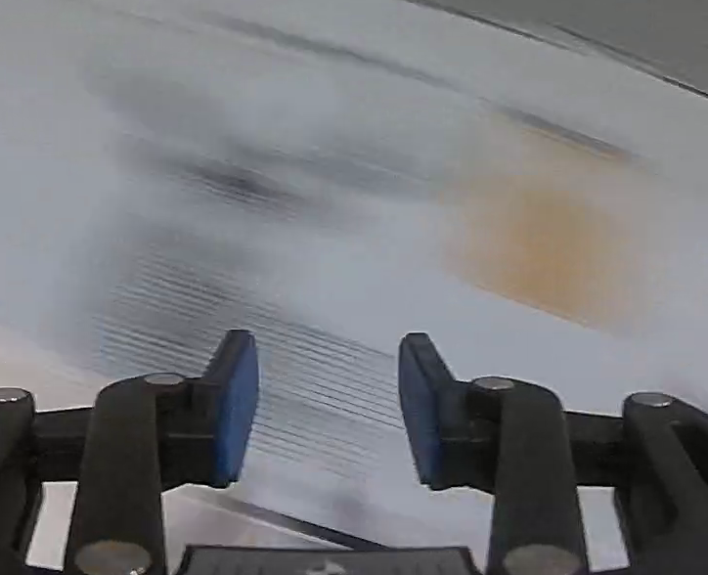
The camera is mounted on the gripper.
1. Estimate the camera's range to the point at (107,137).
34.3 cm
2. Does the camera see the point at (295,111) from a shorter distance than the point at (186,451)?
no
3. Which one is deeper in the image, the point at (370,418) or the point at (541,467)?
the point at (370,418)
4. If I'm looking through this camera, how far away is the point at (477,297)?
32.2 cm
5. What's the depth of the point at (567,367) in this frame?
30.8 cm
